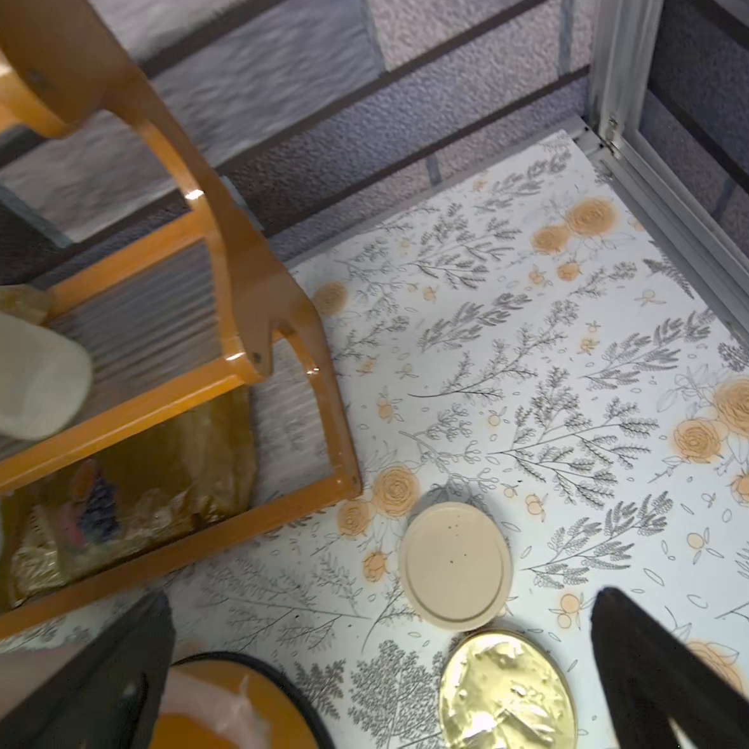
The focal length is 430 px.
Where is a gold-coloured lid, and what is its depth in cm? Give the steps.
Location: (504, 692)
Edges: (439, 689), (568, 689)
Span in the image = 568 - 439 = 129 px
True span ≈ 8.0 cm
Distance from the camera = focal length · true span / span in the image = 430 · 8.0 / 129 = 26.7 cm
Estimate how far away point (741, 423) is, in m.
0.299
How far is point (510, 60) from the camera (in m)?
0.427
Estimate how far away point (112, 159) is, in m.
0.388
